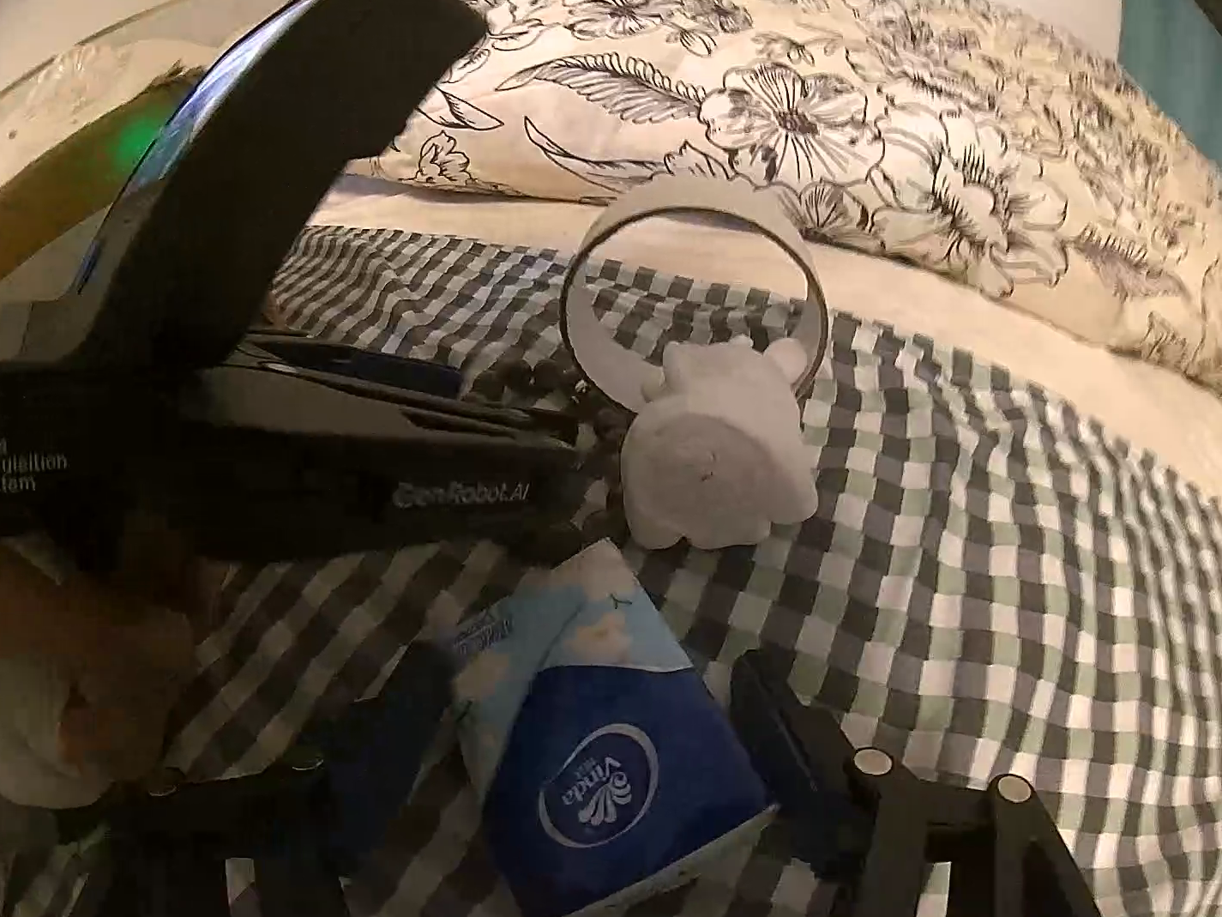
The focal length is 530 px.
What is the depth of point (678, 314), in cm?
21.5
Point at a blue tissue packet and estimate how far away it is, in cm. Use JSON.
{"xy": [612, 774], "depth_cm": 8.6}
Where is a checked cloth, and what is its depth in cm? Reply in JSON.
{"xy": [1002, 588], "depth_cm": 11.7}
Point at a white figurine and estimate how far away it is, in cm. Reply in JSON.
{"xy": [717, 464], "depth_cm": 12.0}
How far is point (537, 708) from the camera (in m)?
0.10
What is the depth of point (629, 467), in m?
0.13
